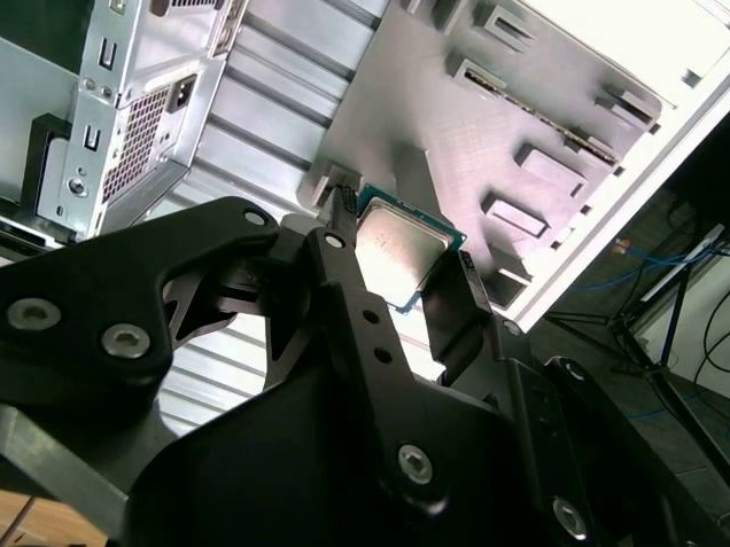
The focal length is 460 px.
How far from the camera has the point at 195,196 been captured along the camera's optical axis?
39.3 centimetres

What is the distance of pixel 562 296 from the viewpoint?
145.5 cm

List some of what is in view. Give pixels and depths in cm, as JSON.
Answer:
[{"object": "cpu", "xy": [402, 254], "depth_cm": 14.7}, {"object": "grey fixture plate", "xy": [502, 125], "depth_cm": 34.9}]

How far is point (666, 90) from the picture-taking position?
0.340 metres

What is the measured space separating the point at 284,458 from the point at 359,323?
0.029 m

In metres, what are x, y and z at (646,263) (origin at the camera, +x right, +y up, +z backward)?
(0.864, 0.032, -1.382)

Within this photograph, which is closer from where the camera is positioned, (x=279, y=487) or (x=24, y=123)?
(x=279, y=487)

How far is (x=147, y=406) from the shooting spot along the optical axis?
0.218 ft

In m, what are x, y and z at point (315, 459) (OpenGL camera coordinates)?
(-0.007, -0.027, -0.065)

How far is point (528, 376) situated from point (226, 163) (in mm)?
337

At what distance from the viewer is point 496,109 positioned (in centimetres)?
34.4

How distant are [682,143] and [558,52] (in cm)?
13.5

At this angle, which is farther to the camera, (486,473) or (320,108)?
(320,108)

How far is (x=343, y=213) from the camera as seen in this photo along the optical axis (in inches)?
5.21

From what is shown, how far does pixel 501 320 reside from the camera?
123 millimetres

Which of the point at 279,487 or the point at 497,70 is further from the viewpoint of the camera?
the point at 497,70

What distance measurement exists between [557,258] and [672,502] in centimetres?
35.9

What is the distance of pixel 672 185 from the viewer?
4.023 feet
